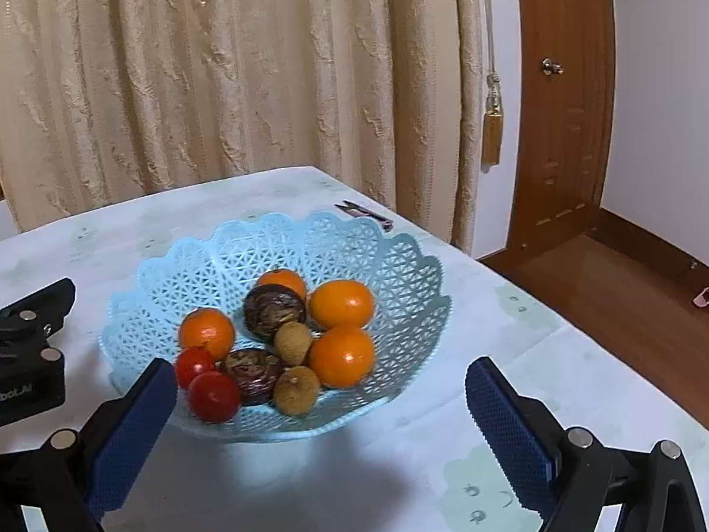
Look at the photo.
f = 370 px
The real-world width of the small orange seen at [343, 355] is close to 3.6 centimeters.
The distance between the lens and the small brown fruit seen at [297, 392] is 18.3 centimeters.
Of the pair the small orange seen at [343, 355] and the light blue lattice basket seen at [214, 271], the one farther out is the light blue lattice basket.
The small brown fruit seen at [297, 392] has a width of 2.4 centimeters.
